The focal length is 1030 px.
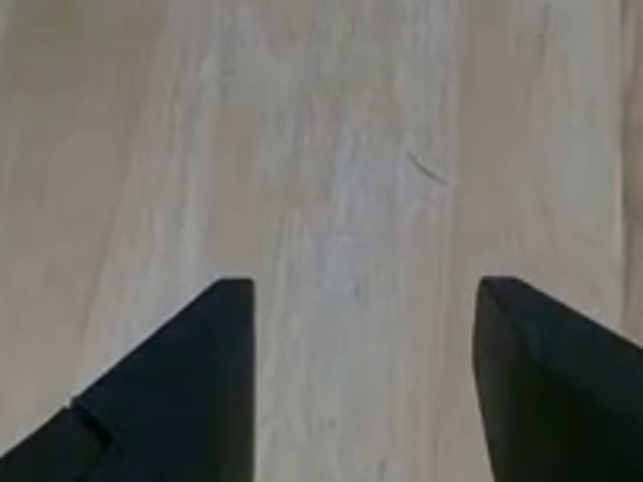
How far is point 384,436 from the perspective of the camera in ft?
0.87

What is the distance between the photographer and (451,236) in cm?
28.6

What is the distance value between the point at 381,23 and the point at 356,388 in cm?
11.2

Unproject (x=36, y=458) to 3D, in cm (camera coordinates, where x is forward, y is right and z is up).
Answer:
(6.8, -1.9, -1.4)

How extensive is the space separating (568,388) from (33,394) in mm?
207

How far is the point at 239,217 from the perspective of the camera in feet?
0.94

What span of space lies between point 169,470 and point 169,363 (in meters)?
0.02

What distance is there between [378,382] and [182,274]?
0.06 meters

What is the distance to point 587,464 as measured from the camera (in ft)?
0.26

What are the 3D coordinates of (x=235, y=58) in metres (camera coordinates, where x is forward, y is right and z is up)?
(0.305, -0.026, 0.055)

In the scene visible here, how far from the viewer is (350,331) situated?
0.900 ft

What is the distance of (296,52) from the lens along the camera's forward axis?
12.07 inches

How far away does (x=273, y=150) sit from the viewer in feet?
0.96

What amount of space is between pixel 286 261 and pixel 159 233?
0.04 m

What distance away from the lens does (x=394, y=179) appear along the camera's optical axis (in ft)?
0.96

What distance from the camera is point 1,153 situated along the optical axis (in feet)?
0.95

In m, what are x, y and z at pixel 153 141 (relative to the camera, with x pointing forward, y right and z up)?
(0.294, -0.049, 0.029)

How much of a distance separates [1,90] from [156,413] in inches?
9.63
